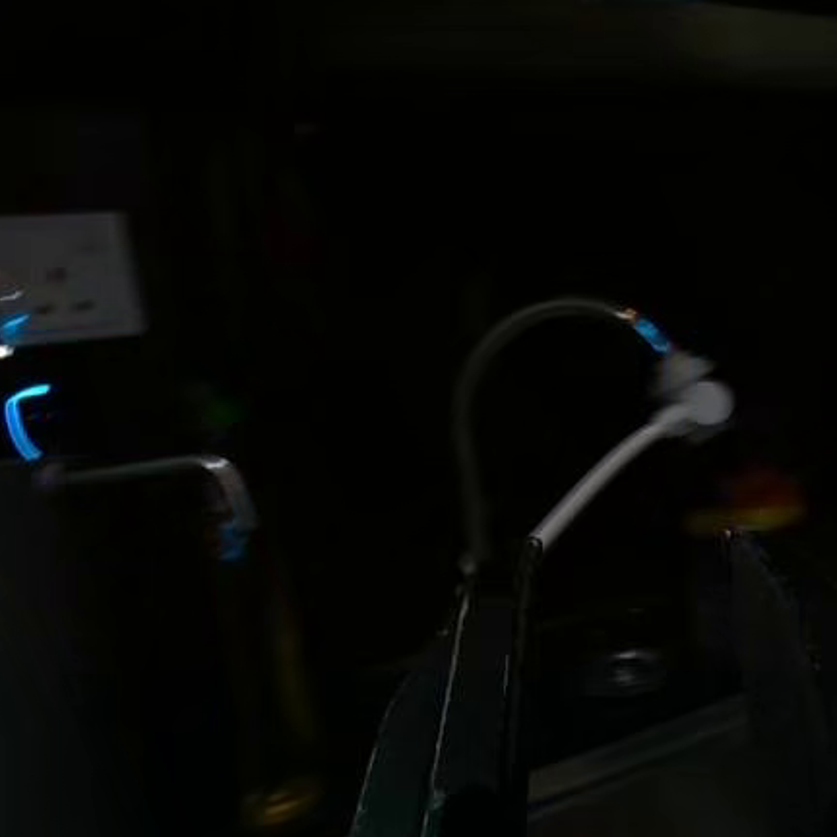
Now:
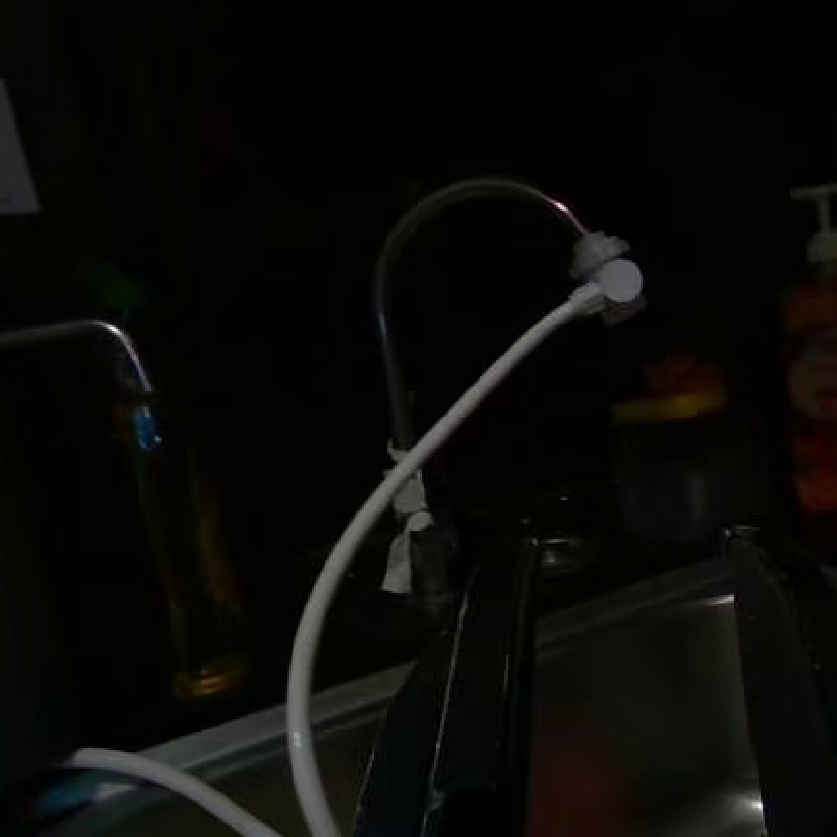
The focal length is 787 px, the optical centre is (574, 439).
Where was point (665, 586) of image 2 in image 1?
[745, 710]
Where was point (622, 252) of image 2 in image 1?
[709, 372]
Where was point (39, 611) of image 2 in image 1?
[123, 736]
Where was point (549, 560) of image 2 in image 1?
[624, 679]
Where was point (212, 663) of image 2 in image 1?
[283, 787]
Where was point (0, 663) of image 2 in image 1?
[84, 792]
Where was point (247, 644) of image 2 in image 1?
[319, 766]
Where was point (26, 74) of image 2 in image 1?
[143, 208]
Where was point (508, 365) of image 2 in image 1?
[591, 486]
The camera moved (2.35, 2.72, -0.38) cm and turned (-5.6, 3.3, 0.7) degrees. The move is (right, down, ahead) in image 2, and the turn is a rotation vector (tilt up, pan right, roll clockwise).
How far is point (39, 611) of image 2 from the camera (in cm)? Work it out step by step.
Same point in image 1: (123, 736)
Lens distortion: small
Corrected for the turn = (123, 736) rotated by (5.6, -3.3, -0.7) degrees = (80, 665)
Disparity in y = 665 - 611 = 54 px
Pixels from centre = 665 - 439 = 226 px
Depth = (focal length * move down - pixels from centre * move ahead) / disparity = (787 * 2.72 - 226 * (-0.38)) / 54 = (2140.64 - (-85.88)) / 54 = 2226.52 / 54 = 41.2 cm
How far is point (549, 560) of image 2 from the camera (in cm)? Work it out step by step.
Same point in image 1: (624, 679)
Lens distortion: small
Corrected for the turn = (624, 679) rotated by (5.6, -3.3, -0.7) degrees = (580, 596)
Disparity in y = 596 - 560 = 36 px
Pixels from centre = 596 - 439 = 157 px
Depth = (focal length * move down - pixels from centre * move ahead) / disparity = (787 * 2.72 - 157 * (-0.38)) / 36 = (2140.64 - (-59.66)) / 36 = 2200.3 / 36 = 61.1 cm
